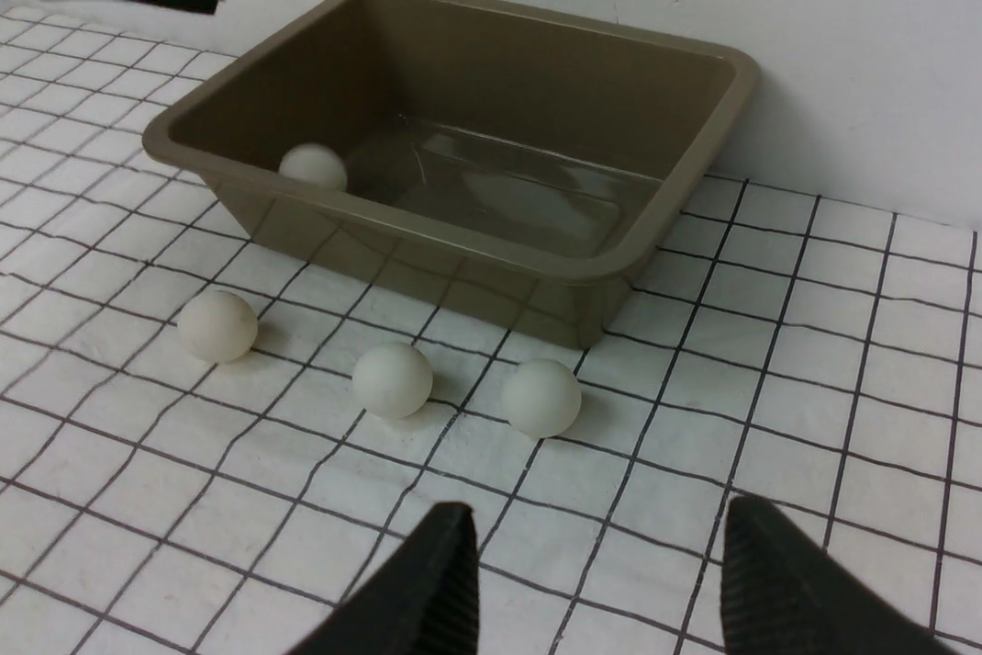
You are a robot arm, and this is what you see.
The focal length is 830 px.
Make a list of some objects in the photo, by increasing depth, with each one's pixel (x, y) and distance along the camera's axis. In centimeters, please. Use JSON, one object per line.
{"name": "white ball", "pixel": [542, 398], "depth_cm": 36.7}
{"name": "white ball", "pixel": [391, 380], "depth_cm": 37.4}
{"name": "white ball", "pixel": [216, 326], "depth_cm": 39.9}
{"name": "white ball", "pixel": [316, 163], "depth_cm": 46.7}
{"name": "brown plastic bin", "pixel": [506, 164], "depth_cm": 49.5}

